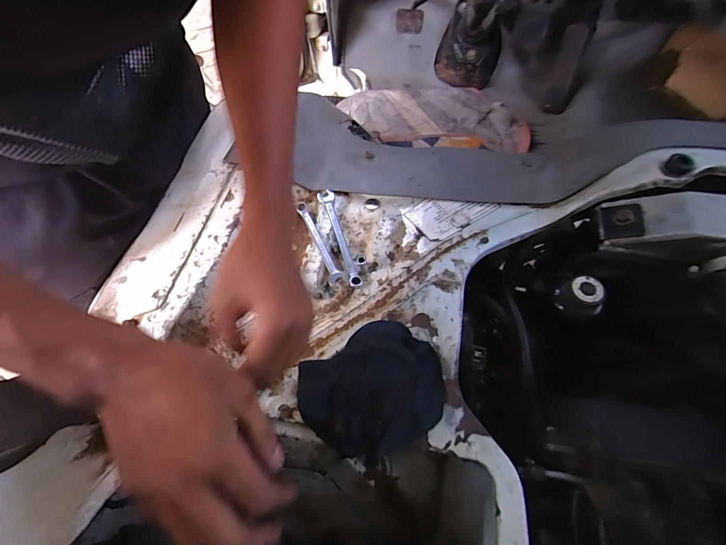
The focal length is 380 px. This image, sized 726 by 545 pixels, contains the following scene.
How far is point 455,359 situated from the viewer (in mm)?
408

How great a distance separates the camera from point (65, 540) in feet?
0.971

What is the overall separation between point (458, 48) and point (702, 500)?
0.918m

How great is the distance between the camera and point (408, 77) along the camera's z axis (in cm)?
100.8

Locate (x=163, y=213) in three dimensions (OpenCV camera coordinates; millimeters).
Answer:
(-268, -79, 511)

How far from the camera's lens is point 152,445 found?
0.775 feet

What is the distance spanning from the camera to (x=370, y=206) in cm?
52.4

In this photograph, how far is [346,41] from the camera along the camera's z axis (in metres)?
1.012

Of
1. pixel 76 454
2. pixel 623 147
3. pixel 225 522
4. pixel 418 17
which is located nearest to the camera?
pixel 225 522

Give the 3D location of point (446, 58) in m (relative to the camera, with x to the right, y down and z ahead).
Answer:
(0.205, -0.521, 0.924)

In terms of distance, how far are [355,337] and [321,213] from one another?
0.188 metres

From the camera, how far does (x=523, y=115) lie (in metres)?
0.918

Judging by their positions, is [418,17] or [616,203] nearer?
[616,203]

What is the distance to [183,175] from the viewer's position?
0.541 meters

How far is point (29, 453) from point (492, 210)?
0.525m

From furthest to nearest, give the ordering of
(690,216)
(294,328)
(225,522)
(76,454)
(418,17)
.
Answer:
(418,17), (690,216), (76,454), (294,328), (225,522)

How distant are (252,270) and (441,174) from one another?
34.7 centimetres

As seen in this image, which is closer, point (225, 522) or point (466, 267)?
point (225, 522)

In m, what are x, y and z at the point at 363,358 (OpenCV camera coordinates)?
(0.001, 0.089, 0.392)

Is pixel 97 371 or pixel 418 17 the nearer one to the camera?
pixel 97 371

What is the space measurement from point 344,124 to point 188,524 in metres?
0.555

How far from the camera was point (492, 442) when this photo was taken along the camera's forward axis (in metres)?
0.374

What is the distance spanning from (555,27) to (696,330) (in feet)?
2.714
